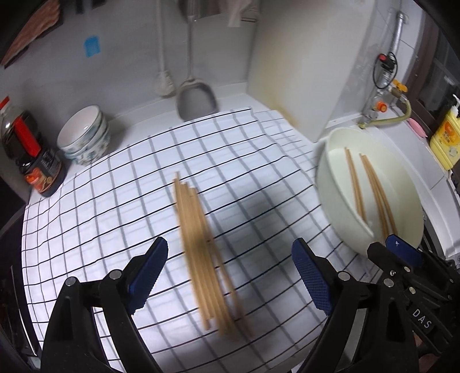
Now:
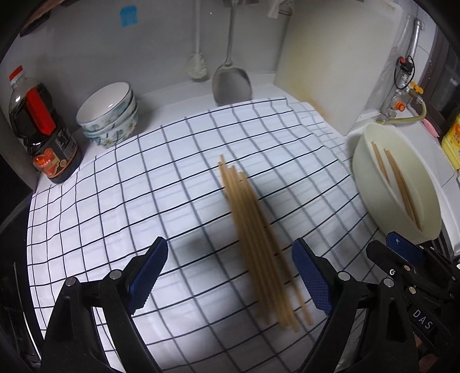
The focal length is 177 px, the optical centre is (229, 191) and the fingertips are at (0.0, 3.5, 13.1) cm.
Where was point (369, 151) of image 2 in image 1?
[329, 160]
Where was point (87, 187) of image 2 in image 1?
[68, 201]
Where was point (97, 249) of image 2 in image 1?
[75, 254]
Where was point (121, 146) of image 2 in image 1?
[95, 165]
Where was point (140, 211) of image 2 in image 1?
[107, 223]
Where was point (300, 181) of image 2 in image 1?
[252, 195]
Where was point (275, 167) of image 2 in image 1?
[227, 182]
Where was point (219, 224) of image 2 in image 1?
[171, 235]
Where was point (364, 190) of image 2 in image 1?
[326, 201]
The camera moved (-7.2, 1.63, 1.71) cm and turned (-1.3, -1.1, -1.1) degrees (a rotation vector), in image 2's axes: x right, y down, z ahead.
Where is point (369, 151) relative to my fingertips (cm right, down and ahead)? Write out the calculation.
In image 1: (329, 160)
Lens distortion: too large to triangulate
Depth: about 21.7 cm
Right of the camera: about 23.0 cm
Down from the camera: about -6.6 cm
Offset = (right, down, depth) - fingertips = (23.0, -6.6, 21.7) - (0.0, 3.5, 13.1) = (23.0, -10.1, 8.6) cm
Between the fingers? no
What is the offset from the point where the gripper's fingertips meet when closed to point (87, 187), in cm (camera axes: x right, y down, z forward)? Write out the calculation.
In image 1: (68, 201)
Lens distortion: too large to triangulate
Depth: about 22.7 cm
Right of the camera: about -24.1 cm
Down from the camera: about -0.6 cm
Offset = (right, down, depth) - fingertips = (-24.1, -0.6, 22.7) - (0.0, 3.5, 13.1) = (-24.1, -4.1, 9.6) cm
Between the fingers? no
